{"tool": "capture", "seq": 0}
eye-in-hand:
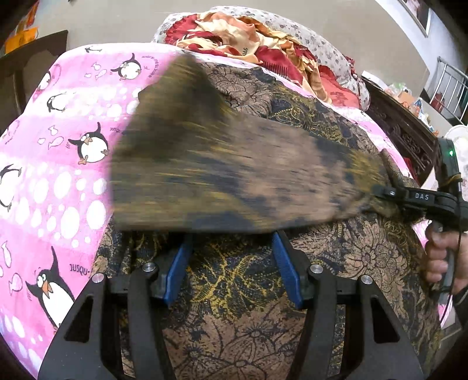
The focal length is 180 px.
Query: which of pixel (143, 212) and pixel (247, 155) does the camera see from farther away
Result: pixel (247, 155)
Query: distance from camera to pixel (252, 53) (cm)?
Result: 52.2
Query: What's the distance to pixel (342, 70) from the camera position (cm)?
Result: 72.9
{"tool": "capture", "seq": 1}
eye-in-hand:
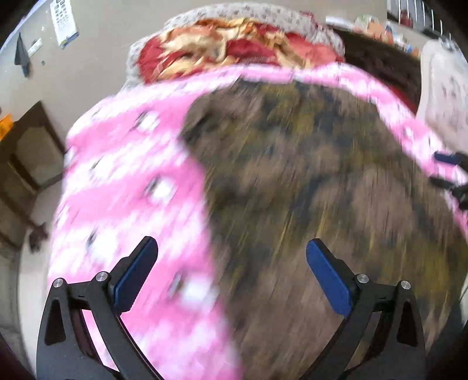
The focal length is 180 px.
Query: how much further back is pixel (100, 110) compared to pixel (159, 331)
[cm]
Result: 14.5
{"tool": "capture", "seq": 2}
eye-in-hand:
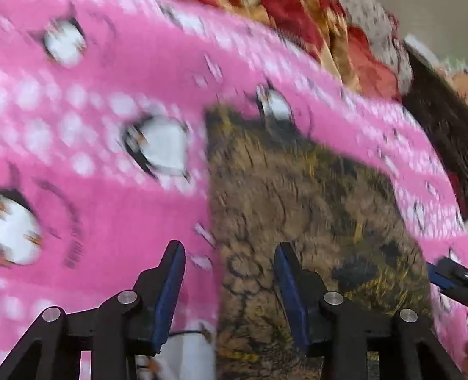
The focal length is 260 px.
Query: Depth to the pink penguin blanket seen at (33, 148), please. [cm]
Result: 12.3
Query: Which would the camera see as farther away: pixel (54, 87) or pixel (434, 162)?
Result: pixel (434, 162)
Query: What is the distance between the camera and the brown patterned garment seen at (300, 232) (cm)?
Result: 15.8
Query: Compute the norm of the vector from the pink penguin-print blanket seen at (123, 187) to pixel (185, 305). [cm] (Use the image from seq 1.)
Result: 18.3
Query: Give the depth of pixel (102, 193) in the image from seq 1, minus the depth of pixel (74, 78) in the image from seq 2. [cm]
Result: 8.1
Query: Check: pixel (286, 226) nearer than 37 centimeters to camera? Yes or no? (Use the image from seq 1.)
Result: Yes
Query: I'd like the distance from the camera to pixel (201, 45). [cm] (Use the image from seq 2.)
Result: 19.4
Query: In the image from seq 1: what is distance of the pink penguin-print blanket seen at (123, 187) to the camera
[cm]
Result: 23.1
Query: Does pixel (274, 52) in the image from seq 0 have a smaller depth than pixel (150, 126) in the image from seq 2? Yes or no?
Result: No
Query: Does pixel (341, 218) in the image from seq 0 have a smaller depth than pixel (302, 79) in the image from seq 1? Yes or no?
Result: Yes
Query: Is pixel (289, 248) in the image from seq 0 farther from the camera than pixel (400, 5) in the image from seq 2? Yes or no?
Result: No
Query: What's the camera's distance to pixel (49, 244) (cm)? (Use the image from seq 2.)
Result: 10.9
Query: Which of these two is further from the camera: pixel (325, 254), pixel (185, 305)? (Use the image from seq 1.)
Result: pixel (185, 305)
